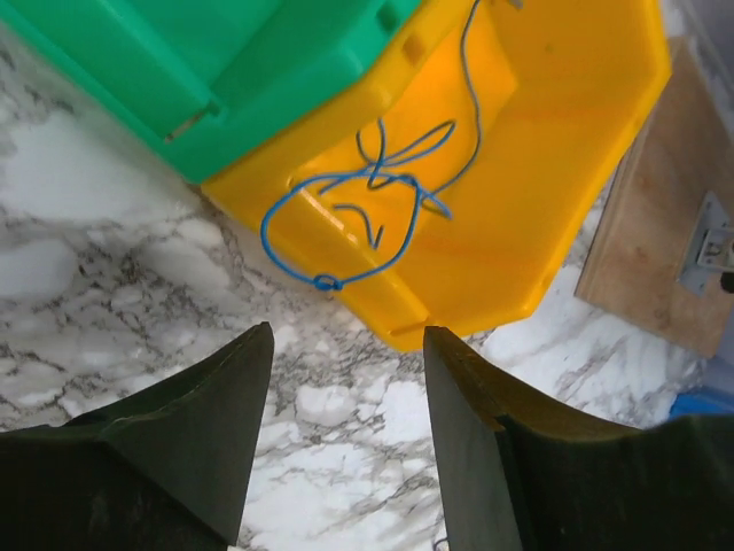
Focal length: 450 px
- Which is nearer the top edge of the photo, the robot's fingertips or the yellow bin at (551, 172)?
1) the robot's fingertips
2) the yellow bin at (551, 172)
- 2) the yellow bin at (551, 172)
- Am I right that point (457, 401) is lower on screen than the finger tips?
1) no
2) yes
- 2) yes
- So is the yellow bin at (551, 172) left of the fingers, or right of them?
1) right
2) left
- 1) right
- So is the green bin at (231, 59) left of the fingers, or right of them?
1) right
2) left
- 2) left
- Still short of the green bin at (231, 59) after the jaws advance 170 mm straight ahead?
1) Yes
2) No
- 2) No
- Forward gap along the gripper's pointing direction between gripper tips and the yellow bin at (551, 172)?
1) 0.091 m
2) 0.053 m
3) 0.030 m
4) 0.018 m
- 1) 0.091 m
